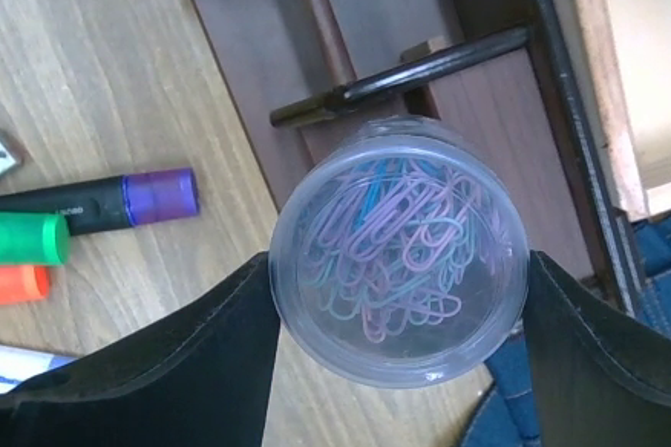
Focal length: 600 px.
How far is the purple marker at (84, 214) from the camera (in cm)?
30.0
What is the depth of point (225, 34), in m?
0.273
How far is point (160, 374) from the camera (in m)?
0.079
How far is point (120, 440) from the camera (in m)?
0.069
